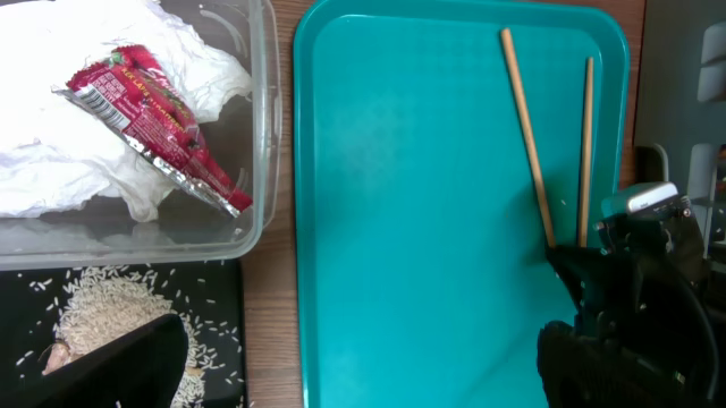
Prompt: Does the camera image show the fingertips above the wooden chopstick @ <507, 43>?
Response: No.

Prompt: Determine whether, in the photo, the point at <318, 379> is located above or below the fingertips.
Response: In the photo, the point at <318, 379> is below the fingertips.

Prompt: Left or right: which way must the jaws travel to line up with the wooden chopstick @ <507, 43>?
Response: For the wooden chopstick @ <507, 43>, it's right.

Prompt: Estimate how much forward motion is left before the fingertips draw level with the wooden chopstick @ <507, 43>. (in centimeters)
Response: Roughly 28.2 centimeters ahead of the tips.

